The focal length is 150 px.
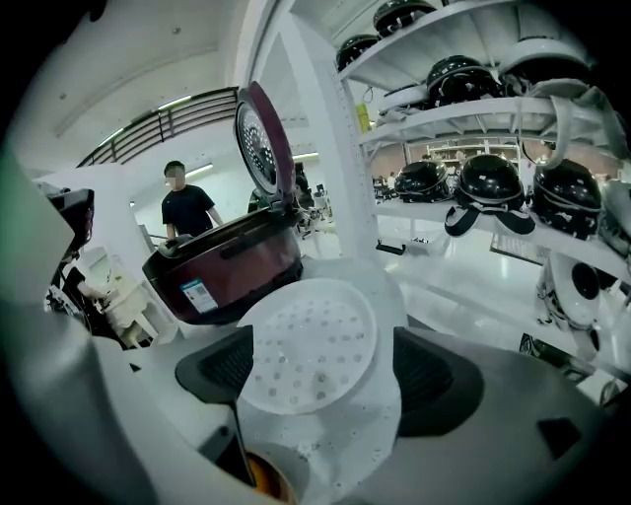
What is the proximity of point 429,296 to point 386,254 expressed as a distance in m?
0.34

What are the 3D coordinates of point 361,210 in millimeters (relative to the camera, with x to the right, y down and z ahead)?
(278, -310, 932)

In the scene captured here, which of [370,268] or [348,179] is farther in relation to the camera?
[348,179]

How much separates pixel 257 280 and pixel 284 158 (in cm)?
24.8

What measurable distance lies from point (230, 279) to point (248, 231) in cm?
9.5

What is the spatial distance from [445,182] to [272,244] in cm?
101.9

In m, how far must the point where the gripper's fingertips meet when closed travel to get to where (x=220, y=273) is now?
0.21

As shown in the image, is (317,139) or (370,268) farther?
(317,139)

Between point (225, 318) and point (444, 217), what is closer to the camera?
point (225, 318)

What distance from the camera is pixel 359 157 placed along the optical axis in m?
0.78

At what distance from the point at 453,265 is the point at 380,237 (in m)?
0.52

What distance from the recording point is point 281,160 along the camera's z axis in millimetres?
258

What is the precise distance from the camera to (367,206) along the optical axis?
3.025 feet

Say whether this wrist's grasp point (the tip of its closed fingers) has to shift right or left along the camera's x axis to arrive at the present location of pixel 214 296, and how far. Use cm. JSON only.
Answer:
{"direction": "left", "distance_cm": 18.8}

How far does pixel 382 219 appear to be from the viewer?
1.01 meters

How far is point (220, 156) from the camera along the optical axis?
3.10 m

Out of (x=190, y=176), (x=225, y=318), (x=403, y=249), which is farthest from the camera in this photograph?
(x=190, y=176)

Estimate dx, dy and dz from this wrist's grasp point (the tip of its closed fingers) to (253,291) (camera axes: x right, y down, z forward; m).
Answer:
(-0.123, 0.015, 0.174)

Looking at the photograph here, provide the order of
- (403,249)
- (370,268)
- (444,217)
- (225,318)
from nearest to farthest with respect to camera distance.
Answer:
(225,318) → (370,268) → (444,217) → (403,249)

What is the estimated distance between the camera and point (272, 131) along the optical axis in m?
0.22

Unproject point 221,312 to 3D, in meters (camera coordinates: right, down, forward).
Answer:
(-0.194, 0.108, 0.256)

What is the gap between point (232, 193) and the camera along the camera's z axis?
356.1 centimetres

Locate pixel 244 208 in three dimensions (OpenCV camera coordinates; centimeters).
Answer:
(-211.5, -138.7, 382.7)

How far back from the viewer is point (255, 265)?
0.27 metres

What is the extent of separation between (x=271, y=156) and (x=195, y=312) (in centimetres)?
36.3

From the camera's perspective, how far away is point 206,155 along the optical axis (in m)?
2.65

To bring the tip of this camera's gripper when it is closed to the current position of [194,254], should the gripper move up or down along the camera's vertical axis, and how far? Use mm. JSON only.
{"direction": "up", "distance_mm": 58}
